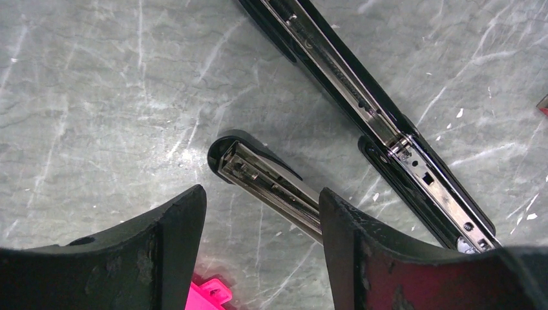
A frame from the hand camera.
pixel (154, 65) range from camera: 6.4 in
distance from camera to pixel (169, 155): 7.3 in
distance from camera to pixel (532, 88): 7.5 in
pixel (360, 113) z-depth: 6.2 in
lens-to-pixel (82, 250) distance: 2.4 in
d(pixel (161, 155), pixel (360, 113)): 5.1 in
